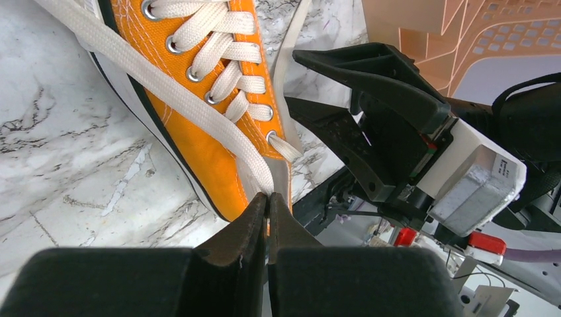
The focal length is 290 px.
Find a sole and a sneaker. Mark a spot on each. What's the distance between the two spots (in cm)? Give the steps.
Sole: at (127, 88), depth: about 14.4 cm
Sneaker: at (176, 49), depth: about 13.5 cm
Offset across the image: about 3.3 cm
Depth offset = 14.4 - 13.5 = 0.9 cm
Total distance = sqrt(offset across the image^2 + depth offset^2) = sqrt(3.3^2 + 0.9^2) = 3.4 cm
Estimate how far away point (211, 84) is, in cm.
15.3
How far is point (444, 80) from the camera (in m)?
0.436
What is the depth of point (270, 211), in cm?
11.8
